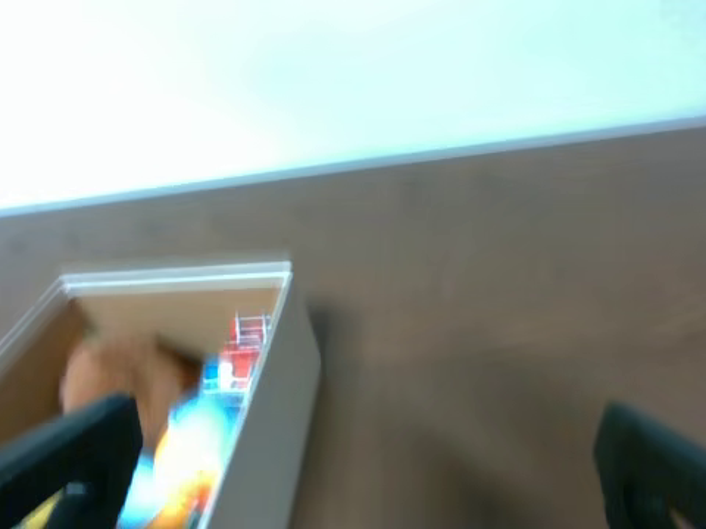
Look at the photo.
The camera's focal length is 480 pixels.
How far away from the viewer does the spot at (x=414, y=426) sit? Roughly 32.5 cm
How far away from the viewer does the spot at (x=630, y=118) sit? Roughly 58.0 cm
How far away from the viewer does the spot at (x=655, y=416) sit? Roughly 30.0 cm
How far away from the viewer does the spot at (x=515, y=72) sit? Roughly 55.4 cm
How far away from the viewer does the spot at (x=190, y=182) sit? Roughly 67.8 cm
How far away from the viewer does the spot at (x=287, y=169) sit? Roughly 65.4 cm
